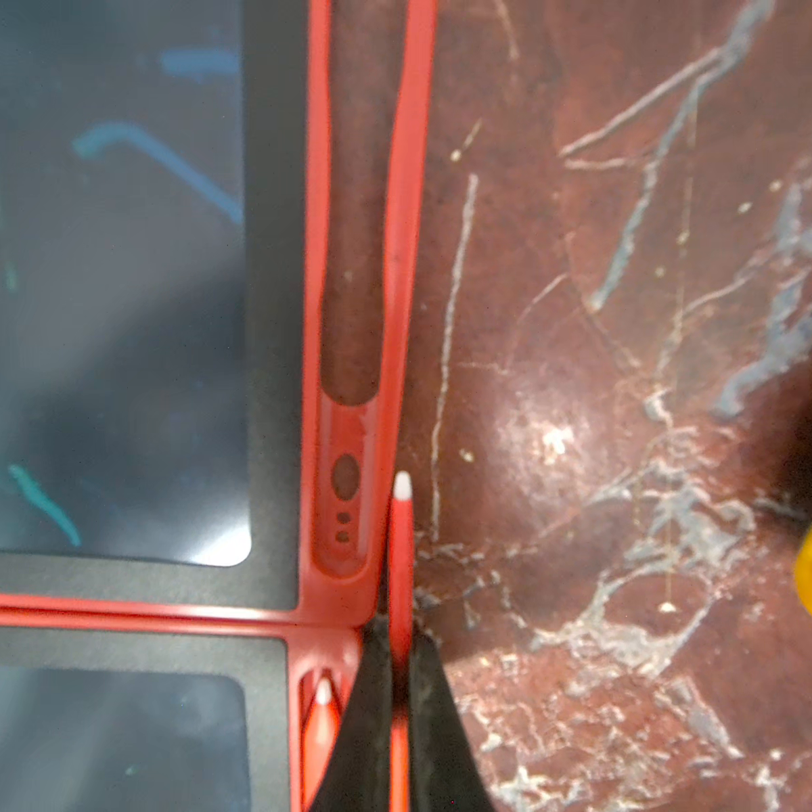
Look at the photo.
* **pre-approach TCP alignment for the tablet located at (31, 170):** left 0.053 metres, up 0.086 metres
* **jaw tips to the tablet located at (31, 170) forward along the gripper's axis:** 0.009 metres
